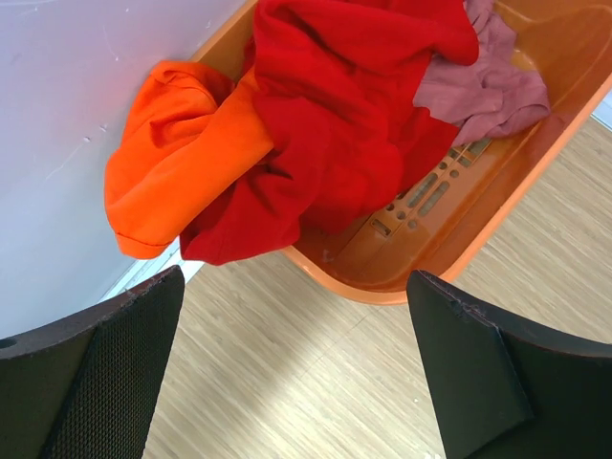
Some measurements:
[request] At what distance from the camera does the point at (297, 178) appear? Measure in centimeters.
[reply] 26.3 cm
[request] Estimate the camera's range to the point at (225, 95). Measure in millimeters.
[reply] 341 mm
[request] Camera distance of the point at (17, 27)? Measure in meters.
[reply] 0.189 m
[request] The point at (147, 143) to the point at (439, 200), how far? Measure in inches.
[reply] 12.0 in
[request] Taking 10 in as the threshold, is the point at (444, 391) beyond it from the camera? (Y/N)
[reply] N
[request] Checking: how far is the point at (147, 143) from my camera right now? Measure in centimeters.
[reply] 27.2 cm
